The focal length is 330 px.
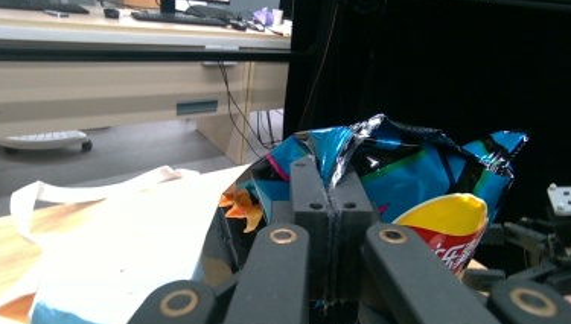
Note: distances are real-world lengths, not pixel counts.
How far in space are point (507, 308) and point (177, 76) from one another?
1.569m

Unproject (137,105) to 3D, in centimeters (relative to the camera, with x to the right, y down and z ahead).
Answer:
(-65.0, -24.8, 145.0)

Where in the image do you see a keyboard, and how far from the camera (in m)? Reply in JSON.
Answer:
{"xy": [178, 15], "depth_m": 1.620}

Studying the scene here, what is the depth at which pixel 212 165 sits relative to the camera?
185.1 cm

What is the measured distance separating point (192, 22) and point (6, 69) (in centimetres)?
73.3

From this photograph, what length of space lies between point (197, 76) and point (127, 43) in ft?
1.163

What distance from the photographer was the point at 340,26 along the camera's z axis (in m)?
1.389

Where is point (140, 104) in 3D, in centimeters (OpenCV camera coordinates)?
(-63.7, -25.5, 145.2)

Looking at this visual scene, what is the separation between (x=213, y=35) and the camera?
1417 millimetres

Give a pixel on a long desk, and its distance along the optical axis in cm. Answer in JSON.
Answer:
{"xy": [76, 73], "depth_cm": 126.1}

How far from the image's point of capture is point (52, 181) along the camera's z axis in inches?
59.54

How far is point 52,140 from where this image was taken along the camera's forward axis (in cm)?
166.6

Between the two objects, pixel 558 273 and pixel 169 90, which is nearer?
pixel 558 273

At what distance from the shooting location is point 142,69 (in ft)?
4.538

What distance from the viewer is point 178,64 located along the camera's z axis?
145.1 centimetres

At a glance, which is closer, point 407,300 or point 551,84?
point 407,300

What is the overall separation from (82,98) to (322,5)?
1.043 m

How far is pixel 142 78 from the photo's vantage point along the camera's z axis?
4.601ft

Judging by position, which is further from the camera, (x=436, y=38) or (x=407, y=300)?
(x=436, y=38)
